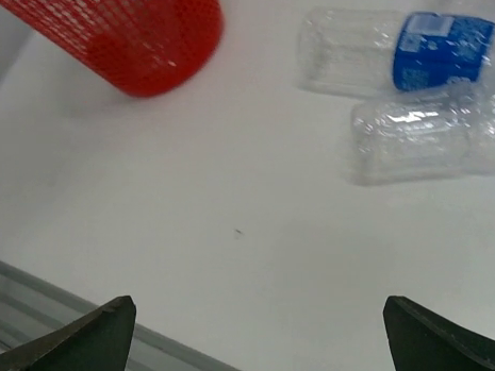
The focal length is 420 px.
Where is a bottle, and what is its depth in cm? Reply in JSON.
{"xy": [358, 53], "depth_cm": 42.0}
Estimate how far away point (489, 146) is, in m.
0.344
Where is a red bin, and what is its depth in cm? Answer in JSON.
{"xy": [145, 35], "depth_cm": 45.3}
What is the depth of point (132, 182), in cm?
48.7
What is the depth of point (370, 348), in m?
0.319
